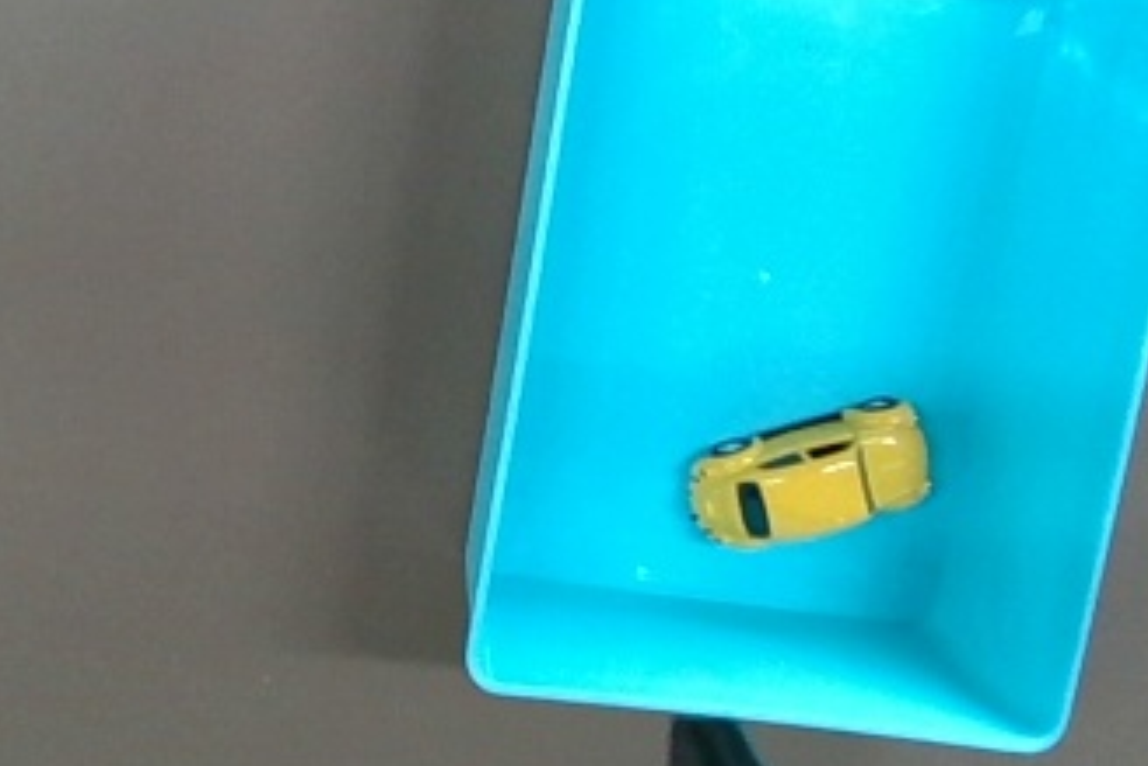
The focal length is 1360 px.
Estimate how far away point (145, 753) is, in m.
0.62
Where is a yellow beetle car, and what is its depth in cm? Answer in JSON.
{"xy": [810, 477], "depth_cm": 57.5}
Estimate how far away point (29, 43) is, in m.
0.58
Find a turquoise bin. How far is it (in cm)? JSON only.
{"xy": [866, 127], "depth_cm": 59.6}
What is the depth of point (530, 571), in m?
0.62
